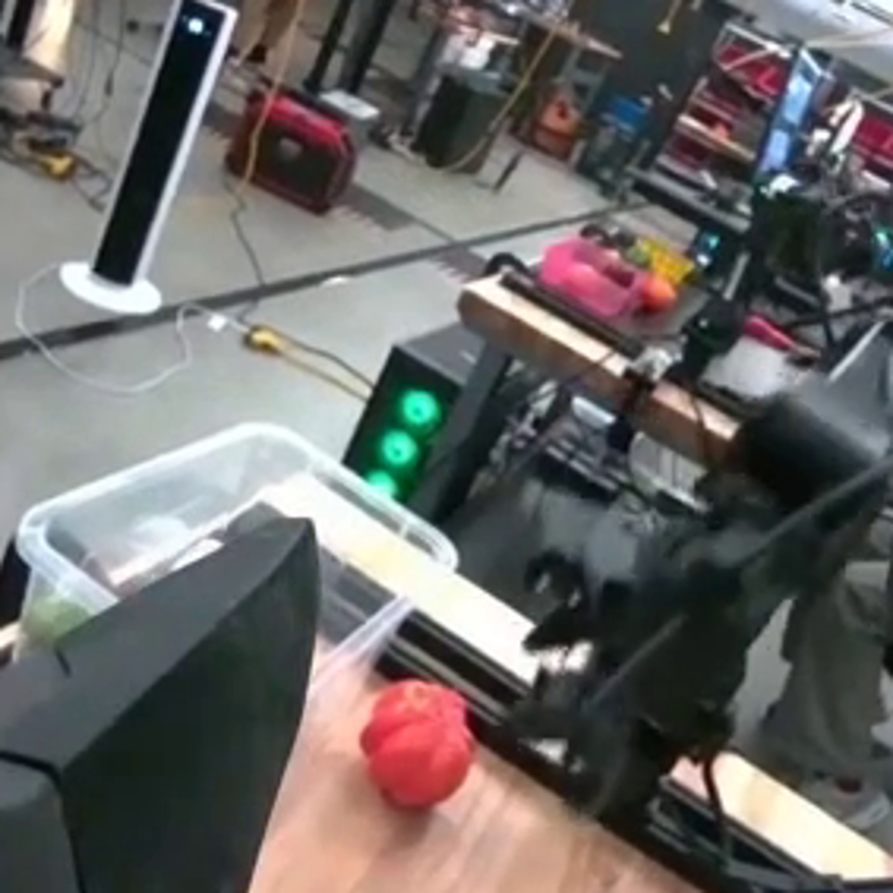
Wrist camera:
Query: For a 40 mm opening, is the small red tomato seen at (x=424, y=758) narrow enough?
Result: No
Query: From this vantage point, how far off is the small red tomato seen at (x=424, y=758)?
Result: Around 682 mm
